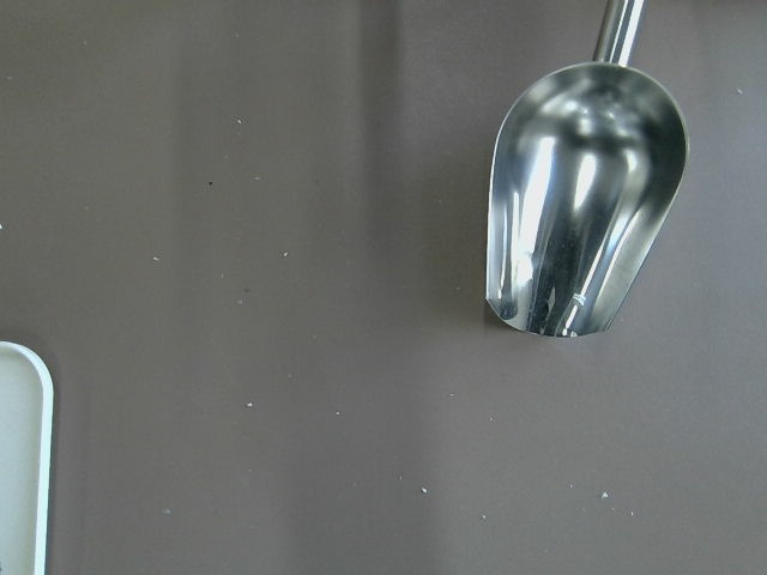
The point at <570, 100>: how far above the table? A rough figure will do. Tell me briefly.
Relative to the table, the height of the point at <570, 100> is 3 cm.
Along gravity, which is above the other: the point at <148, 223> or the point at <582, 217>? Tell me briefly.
The one that's higher is the point at <582, 217>.
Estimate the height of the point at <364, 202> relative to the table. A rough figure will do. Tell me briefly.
Relative to the table, the height of the point at <364, 202> is 0 cm.
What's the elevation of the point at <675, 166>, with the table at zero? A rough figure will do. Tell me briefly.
Relative to the table, the height of the point at <675, 166> is 4 cm.
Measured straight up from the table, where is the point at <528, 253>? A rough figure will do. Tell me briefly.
Measured up from the table, the point at <528, 253> is at 2 cm.
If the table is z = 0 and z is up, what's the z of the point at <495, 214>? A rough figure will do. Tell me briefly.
The point at <495, 214> is 3 cm above the table.
